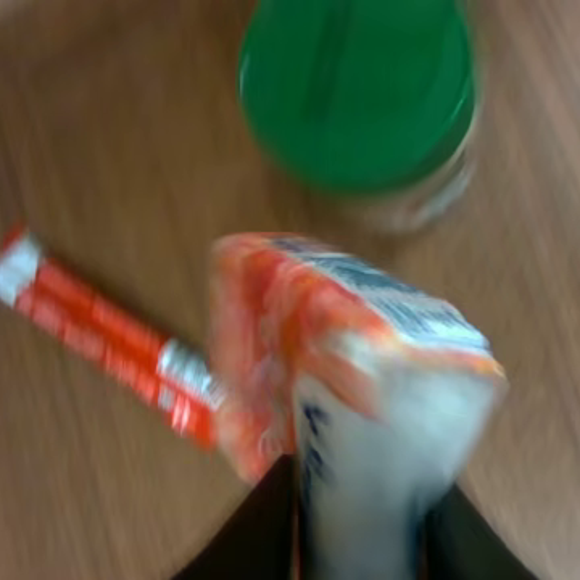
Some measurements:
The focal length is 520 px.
Input: What's the camera depth reading for the jar lid at column 355, row 65? Round it. Tell me briefly.
Output: Looks like 6 inches.
Input: For a straight-on approach to the jar lid at column 355, row 65, what lateral and vertical repositioning does the gripper need first? Round it. Answer in a sentence.
Output: Shift it 0 inches to the left and 3 inches up.
